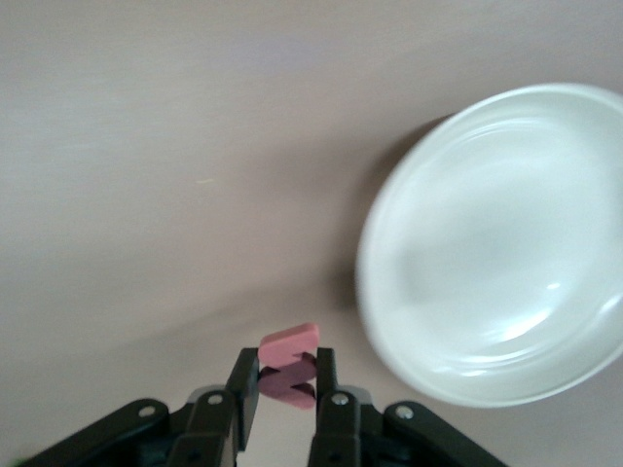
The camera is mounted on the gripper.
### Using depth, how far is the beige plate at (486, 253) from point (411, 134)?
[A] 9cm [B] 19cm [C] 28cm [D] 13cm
[A] 9cm

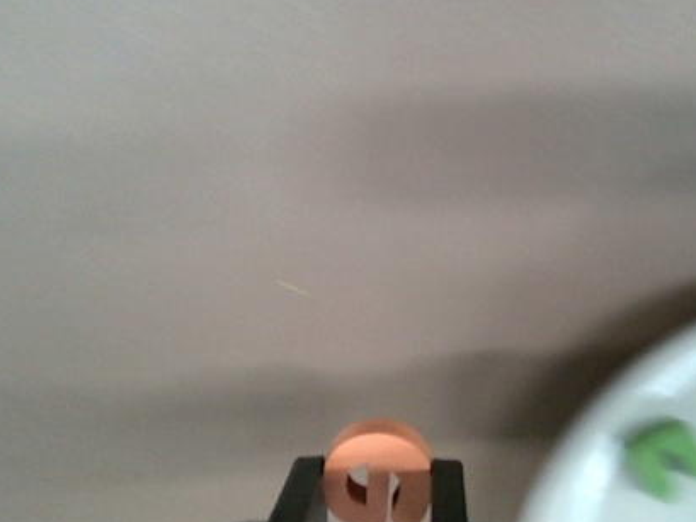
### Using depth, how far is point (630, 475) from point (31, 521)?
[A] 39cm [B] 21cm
[B] 21cm

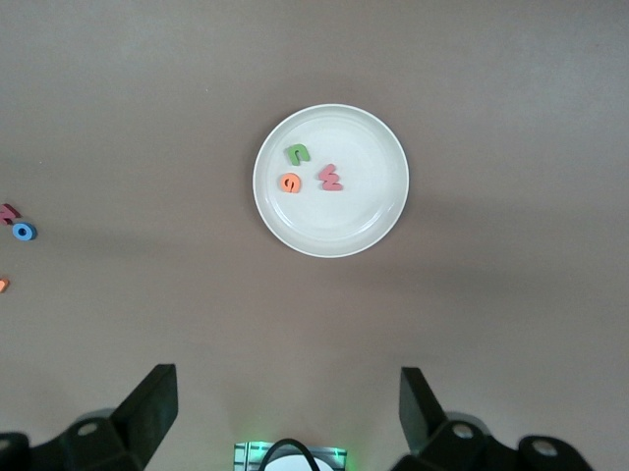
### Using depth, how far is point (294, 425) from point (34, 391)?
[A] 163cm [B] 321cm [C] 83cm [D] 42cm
[D] 42cm

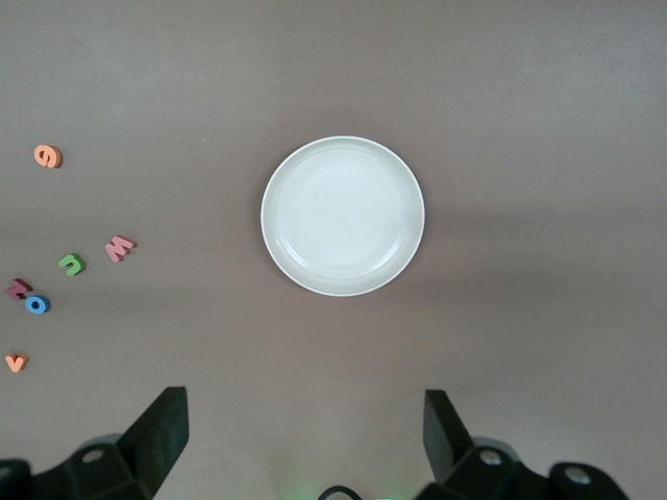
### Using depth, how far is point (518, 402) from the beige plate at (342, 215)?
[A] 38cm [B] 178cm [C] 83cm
[A] 38cm

